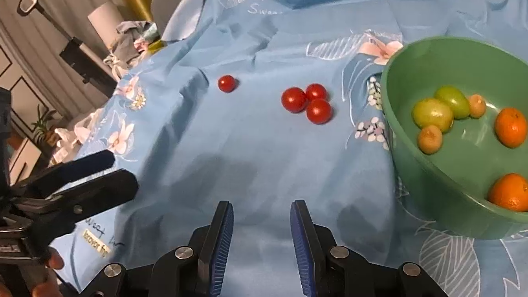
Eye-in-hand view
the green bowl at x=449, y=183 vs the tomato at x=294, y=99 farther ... tomato
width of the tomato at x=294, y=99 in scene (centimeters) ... 3.1
